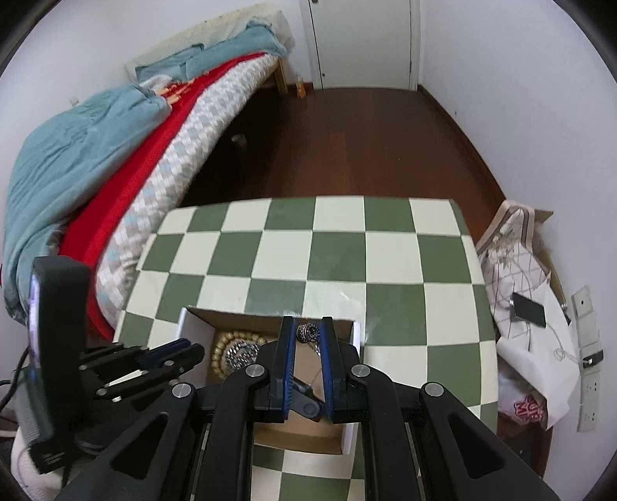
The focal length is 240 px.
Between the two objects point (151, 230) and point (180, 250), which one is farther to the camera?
point (151, 230)

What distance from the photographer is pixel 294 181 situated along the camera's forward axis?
3.596 feet

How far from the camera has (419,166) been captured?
107.5 cm

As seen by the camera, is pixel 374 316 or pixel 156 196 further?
pixel 156 196

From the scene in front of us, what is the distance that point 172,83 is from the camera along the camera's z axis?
128.2 centimetres

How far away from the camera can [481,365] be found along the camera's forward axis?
210 millimetres

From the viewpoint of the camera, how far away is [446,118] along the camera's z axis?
128.5 centimetres

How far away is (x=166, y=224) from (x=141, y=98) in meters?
0.652

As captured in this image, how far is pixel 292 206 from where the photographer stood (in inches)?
15.06

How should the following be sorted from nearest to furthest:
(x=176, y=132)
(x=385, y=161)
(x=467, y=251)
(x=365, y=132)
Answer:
(x=467, y=251) → (x=176, y=132) → (x=385, y=161) → (x=365, y=132)

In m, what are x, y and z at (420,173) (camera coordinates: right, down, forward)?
(0.544, -0.380, 1.043)

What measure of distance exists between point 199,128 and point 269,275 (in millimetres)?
612

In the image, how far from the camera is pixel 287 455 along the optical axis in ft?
0.622

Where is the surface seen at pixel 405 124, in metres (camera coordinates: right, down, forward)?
(0.629, -0.822, 1.315)

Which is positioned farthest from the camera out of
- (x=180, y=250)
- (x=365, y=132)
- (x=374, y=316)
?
(x=365, y=132)

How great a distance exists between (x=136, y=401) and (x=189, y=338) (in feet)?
0.444

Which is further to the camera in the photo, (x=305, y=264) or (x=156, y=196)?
(x=156, y=196)

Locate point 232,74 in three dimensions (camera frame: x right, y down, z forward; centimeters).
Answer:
(-38.2, -90.9, 94.5)

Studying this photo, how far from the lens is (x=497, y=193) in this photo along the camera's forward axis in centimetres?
86.1

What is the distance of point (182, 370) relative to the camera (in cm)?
15.3

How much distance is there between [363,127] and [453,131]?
61.3 cm

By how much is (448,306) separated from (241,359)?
261 mm

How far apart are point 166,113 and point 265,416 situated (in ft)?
3.163
